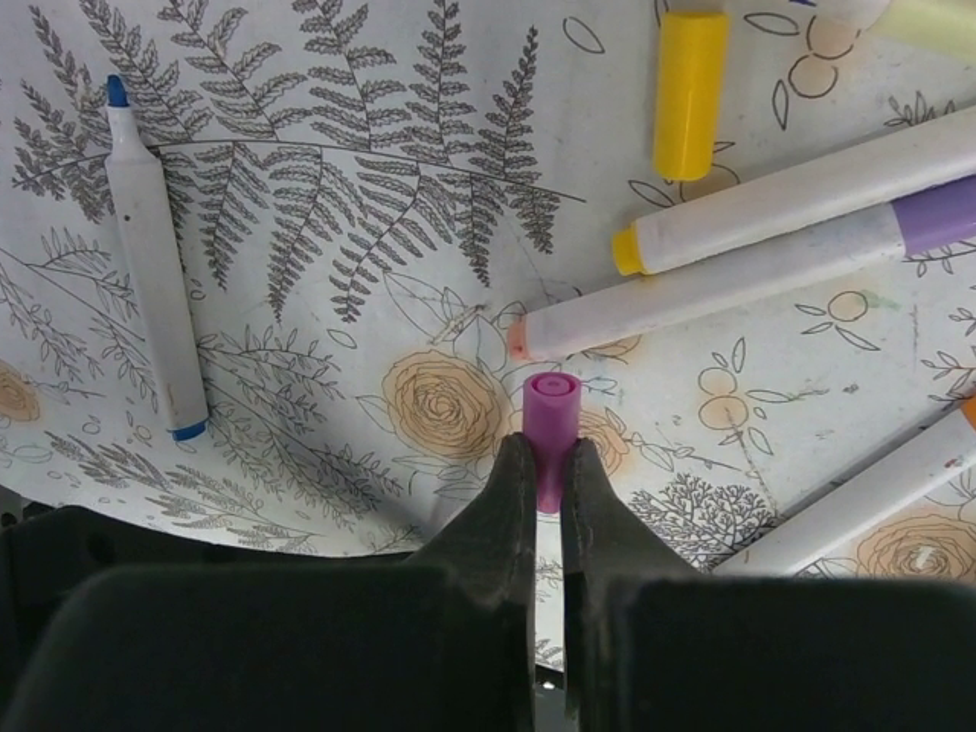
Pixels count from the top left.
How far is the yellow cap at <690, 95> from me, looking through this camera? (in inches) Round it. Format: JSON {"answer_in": 5}
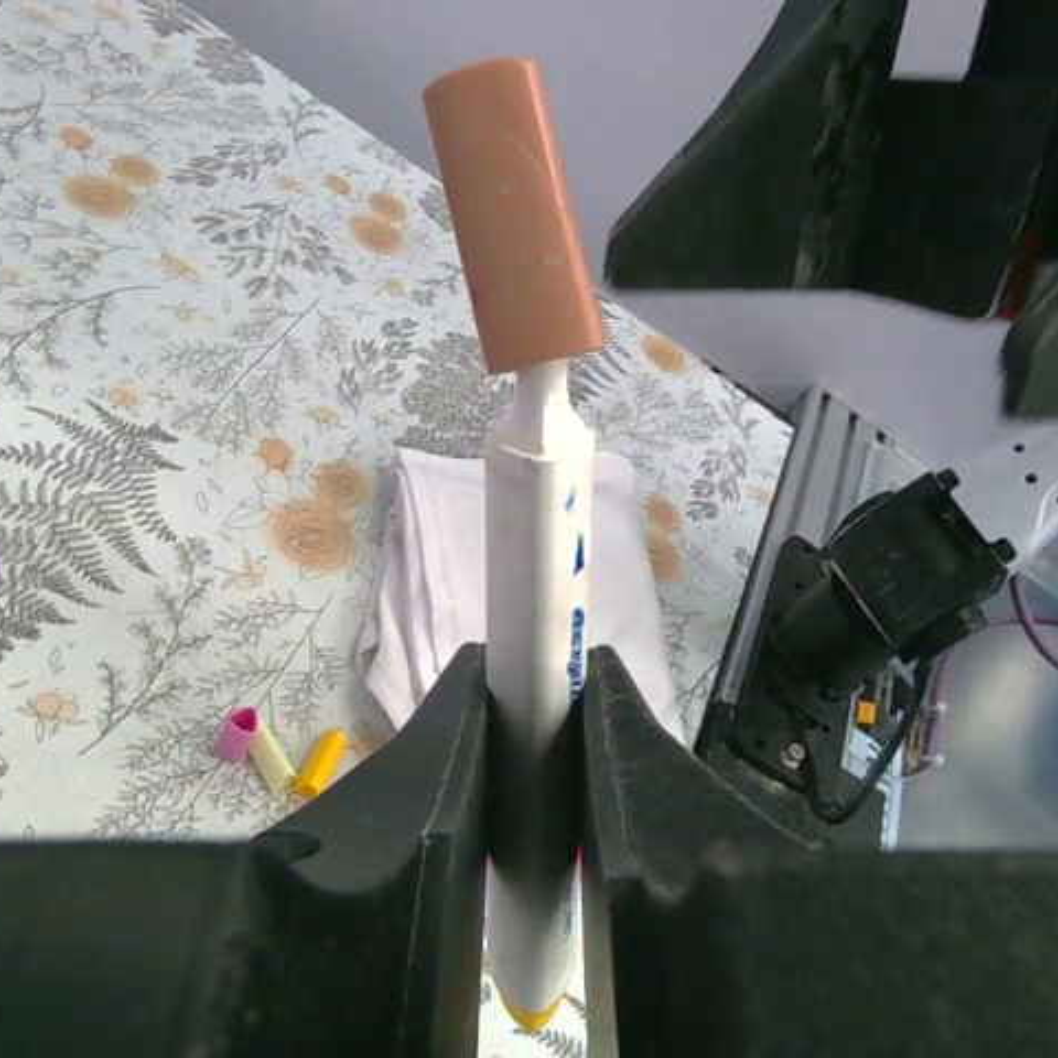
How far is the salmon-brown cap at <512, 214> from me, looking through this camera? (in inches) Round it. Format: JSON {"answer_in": 4}
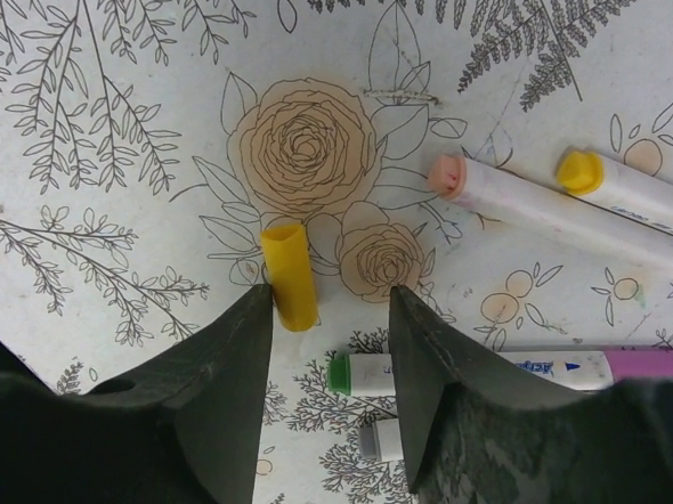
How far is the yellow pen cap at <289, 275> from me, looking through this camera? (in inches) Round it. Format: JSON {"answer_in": 6}
